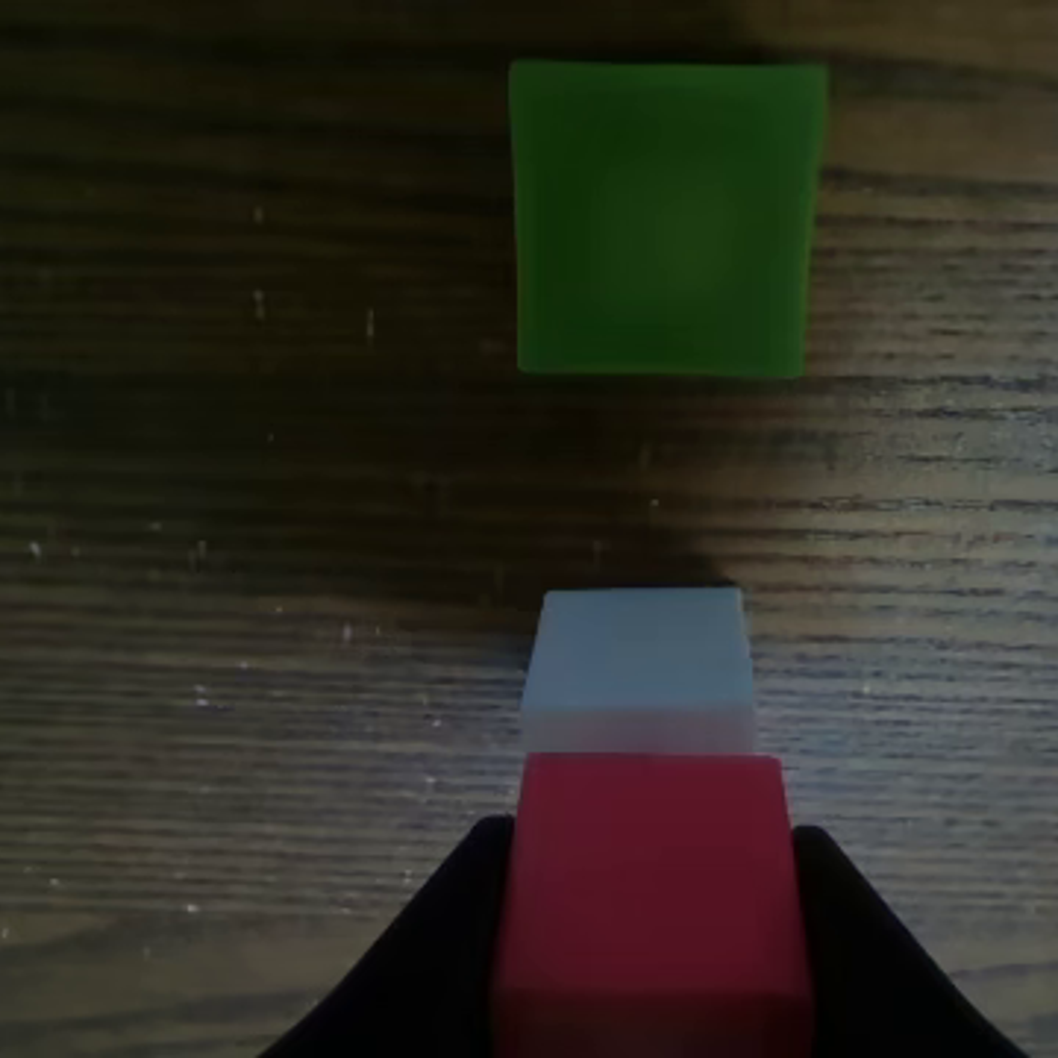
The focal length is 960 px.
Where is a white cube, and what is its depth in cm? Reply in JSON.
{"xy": [636, 674], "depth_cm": 10.6}
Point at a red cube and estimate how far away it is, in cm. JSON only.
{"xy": [636, 938], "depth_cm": 7.6}
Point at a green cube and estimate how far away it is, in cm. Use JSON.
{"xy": [671, 216], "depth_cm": 8.1}
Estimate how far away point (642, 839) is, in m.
0.085
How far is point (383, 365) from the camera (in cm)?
11.3
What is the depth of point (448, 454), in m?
0.117
